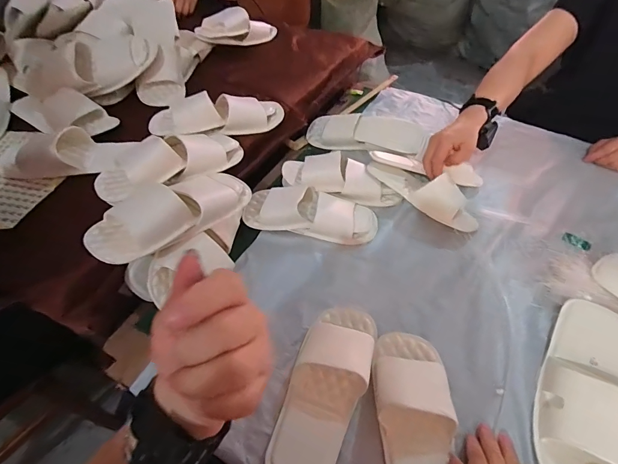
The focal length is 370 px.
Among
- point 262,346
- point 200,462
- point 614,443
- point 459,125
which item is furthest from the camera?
point 459,125

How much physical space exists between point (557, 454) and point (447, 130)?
0.52 metres

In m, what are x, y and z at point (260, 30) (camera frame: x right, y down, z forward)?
(-0.125, -0.521, 0.948)

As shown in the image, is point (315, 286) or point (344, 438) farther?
point (315, 286)

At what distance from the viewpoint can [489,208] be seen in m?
0.73

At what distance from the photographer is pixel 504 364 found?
1.670ft

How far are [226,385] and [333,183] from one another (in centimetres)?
53.7

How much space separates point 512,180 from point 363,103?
421 mm

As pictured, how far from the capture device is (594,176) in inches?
31.90

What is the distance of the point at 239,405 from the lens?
19.1 centimetres

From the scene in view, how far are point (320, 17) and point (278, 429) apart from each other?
168.3 cm

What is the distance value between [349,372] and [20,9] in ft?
2.97

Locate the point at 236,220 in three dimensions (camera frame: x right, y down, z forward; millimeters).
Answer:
(-125, -19, 629)

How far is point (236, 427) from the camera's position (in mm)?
444

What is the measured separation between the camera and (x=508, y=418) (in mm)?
464

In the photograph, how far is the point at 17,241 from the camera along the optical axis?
0.58 m

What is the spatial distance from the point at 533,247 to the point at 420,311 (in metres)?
0.26

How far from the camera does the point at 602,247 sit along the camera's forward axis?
65.8cm

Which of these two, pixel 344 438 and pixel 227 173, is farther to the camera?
pixel 227 173

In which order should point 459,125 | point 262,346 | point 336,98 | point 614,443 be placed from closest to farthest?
point 262,346
point 614,443
point 459,125
point 336,98

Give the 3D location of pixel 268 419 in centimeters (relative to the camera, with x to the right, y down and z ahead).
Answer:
(-5.1, 23.8, 46.3)

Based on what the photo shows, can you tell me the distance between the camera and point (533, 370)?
0.51 meters

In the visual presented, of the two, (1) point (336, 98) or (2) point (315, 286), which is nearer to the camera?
(2) point (315, 286)
